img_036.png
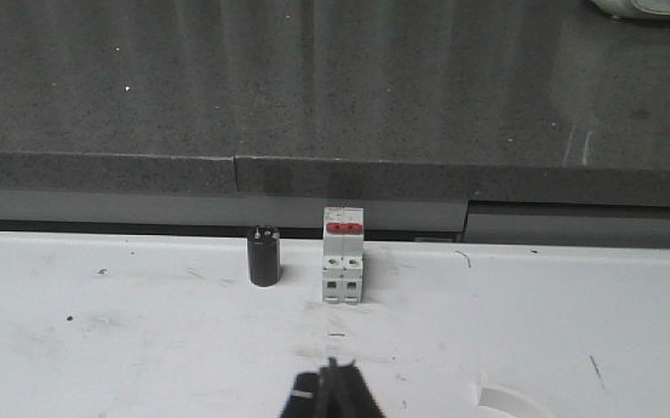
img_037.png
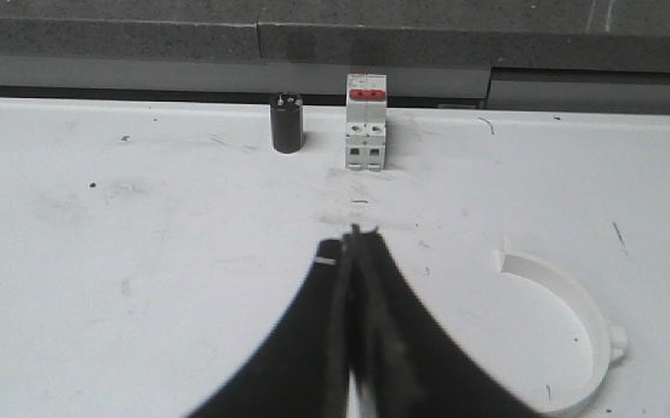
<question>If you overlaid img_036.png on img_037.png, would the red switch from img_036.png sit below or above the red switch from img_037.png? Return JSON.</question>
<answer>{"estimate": "below"}</answer>
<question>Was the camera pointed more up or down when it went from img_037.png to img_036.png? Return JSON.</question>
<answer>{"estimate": "up"}</answer>
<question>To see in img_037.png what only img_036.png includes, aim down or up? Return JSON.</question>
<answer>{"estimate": "up"}</answer>
